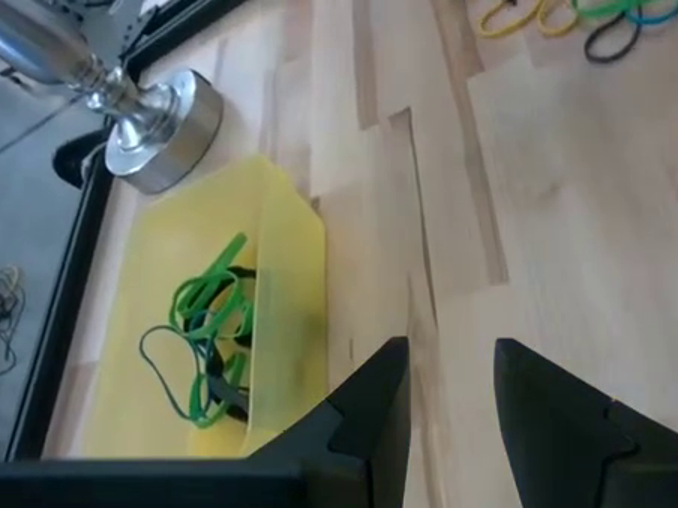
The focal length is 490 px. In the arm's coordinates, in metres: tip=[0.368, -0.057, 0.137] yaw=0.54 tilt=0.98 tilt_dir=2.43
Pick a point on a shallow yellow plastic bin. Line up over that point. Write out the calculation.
Shallow yellow plastic bin: at (243, 201)
Where the gripper would land: (566, 462)
Gap right in the picture ≈ -0.180 m
Gap up in the picture ≈ 0.182 m
Picture right, in the arm's axes = (cos(yaw), sin(yaw)) = (cos(0.54), sin(0.54)) = (0.858, 0.514)
Picture up, in the arm's axes = (-sin(yaw), cos(yaw)) = (-0.514, 0.858)
Move = gap right × picture right + gap up × picture up = -0.180 × (0.858, 0.514) + 0.182 × (-0.514, 0.858) = (-0.248, 0.064) m
New position = tip + move = (0.368, -0.057) + (-0.248, 0.064) = (0.120, 0.007) m
Distance to move = √((-0.248)² + 0.064²) = 0.256 m
Already lined up (within 0.02 m)? 0.256 ≥ 0.02, so no
